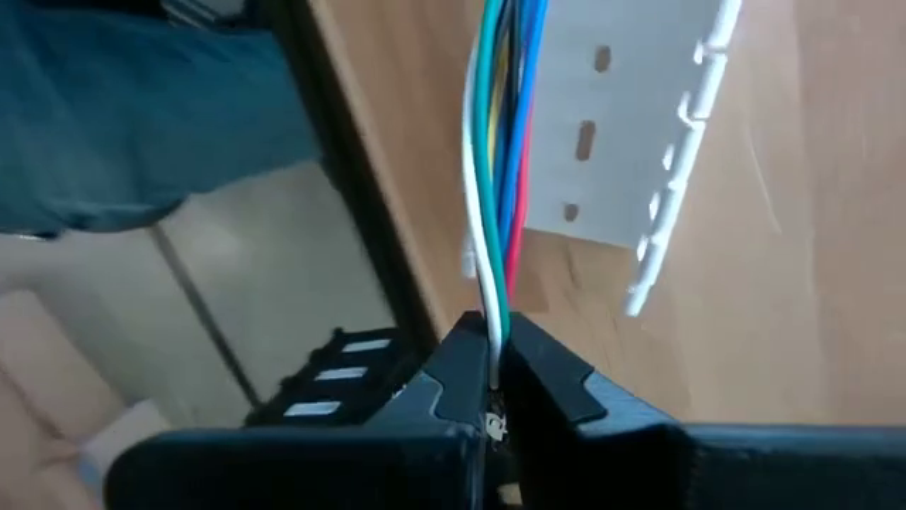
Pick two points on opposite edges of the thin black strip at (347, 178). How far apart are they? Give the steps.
True size ≈ 1.7 cm
Opposite edges: (334, 183), (373, 169)
Size in pixels = sqrt((373 - 334)^2 + (183 - 169)^2) = 41 px
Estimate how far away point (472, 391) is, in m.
0.067
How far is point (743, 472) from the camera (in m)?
0.034
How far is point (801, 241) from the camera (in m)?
0.144
